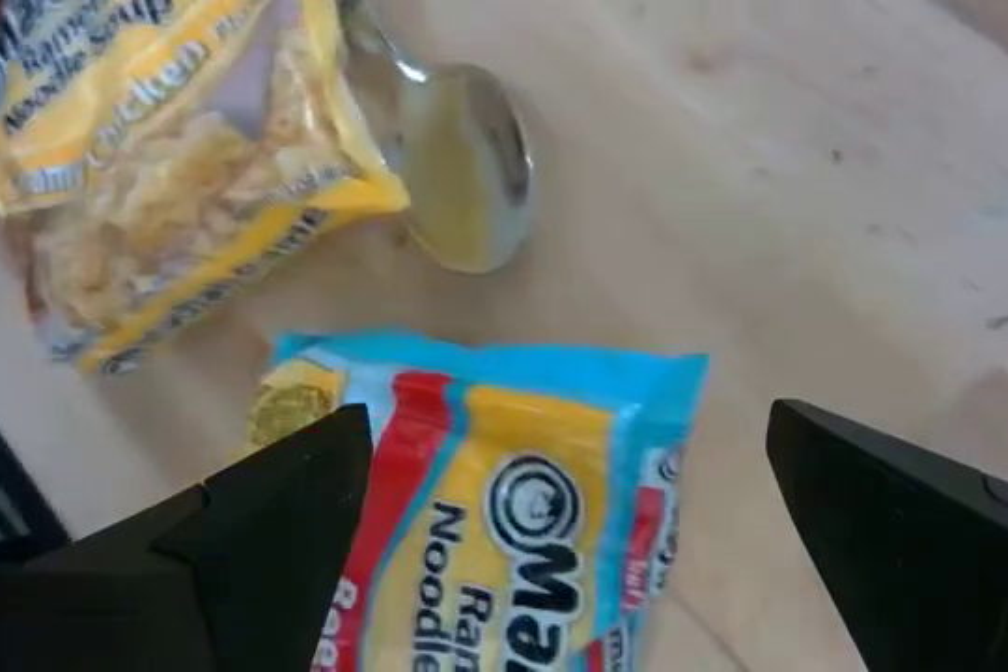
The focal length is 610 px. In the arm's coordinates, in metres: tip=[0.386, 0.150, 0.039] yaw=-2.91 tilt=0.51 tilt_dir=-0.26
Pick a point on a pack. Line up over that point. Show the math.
Pack: at (568, 428)
Where the gripper would land: (603, 424)
Error right in the image ≈ -0.008 m
Error up in the image ≈ -0.002 m
Image right, in the arm's axes = (cos(yaw), sin(yaw)) = (cos(-2.91), sin(-2.91)) = (-0.973, -0.230)
Image up, in the arm's axes = (-sin(yaw), cos(yaw)) = (0.230, -0.973)
Move = error right × image right + error up × image up = -0.008 × (-0.973, -0.230) + (-0.002) × (0.230, -0.973) = (0.007, 0.004) m
Target = tip + move = (0.386, 0.150) + (0.007, 0.004) = (0.393, 0.154) m
Length of the move = √(0.007² + 0.004²) = 0.008 m
Lined up before the move (within 0.02 m)? 0.008 < 0.02, so yes
